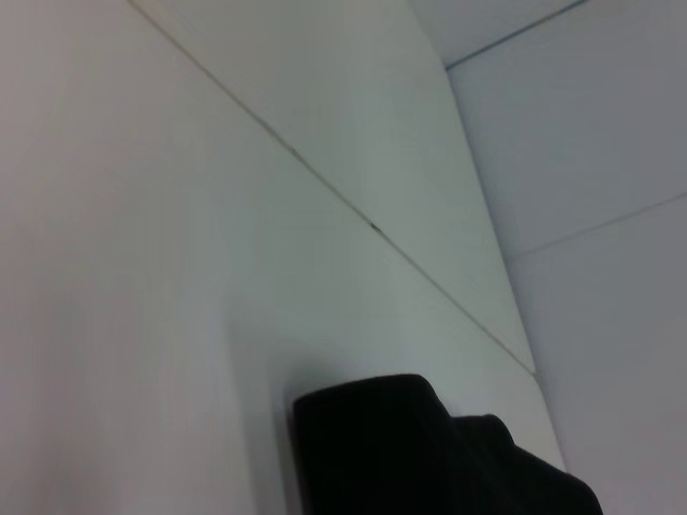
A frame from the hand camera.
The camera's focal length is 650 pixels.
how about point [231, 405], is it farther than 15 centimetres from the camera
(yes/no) Yes.
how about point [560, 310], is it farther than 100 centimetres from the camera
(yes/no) No.
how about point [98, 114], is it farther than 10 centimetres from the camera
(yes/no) Yes.
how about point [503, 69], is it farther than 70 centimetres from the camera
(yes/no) Yes.
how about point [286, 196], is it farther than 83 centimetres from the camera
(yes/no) No.
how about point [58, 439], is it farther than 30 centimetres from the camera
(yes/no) No.
